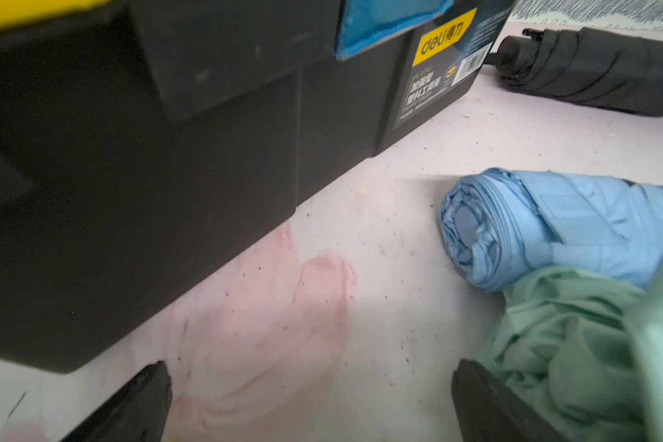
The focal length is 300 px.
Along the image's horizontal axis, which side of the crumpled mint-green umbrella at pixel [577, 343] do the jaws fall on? left
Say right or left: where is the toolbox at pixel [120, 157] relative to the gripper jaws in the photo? left
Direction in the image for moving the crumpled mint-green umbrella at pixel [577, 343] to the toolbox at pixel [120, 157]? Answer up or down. up
